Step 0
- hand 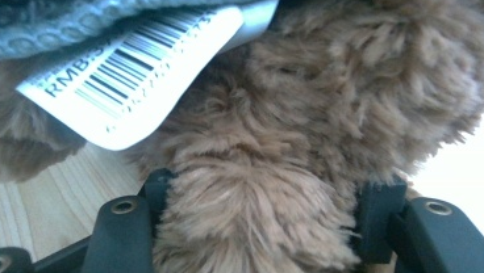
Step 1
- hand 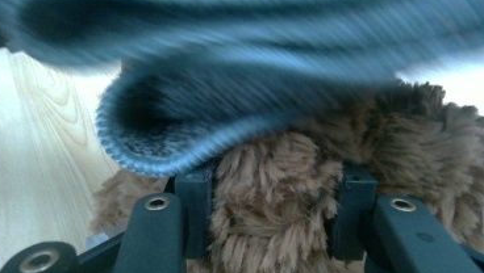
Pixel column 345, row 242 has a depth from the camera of 0.075 meters.
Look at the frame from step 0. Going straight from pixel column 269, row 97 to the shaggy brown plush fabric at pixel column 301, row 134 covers 0.012 meters.
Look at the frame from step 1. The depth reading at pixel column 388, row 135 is 0.087 meters.
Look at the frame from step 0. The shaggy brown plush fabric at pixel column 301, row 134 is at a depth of 0.071 meters.
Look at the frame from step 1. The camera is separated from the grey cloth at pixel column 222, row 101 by 0.078 meters.
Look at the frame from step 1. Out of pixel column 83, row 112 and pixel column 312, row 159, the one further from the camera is pixel column 83, row 112.
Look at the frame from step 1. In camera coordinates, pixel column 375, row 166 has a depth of 0.085 meters.
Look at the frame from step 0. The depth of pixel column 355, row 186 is 0.073 meters.
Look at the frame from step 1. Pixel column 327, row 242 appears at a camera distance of 0.076 meters.
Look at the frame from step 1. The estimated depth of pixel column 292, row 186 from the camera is 0.074 meters.
